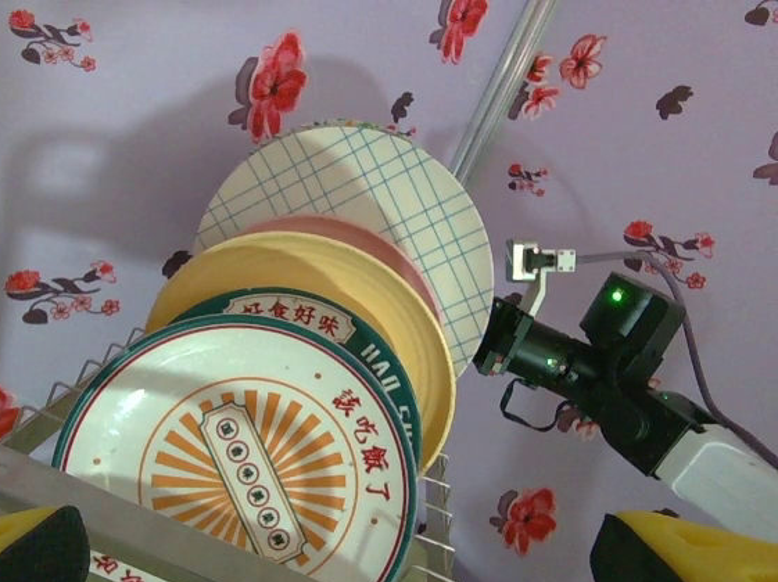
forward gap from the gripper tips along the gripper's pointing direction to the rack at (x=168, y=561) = 59 millimeters
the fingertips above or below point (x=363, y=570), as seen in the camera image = Above
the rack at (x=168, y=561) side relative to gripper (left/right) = Left
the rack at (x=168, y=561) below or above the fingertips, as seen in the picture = Below
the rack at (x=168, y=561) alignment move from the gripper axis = 61 millimeters to the left; 93 millimeters down
